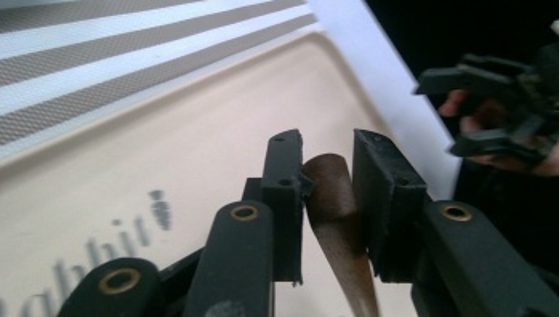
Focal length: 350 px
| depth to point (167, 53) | 214 mm |
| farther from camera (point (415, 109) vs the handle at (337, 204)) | point (415, 109) |
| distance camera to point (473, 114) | 333 mm |
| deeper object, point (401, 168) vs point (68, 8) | point (68, 8) |
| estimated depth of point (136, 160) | 171 mm |
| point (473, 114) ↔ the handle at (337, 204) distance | 304 mm |
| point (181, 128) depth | 196 mm |
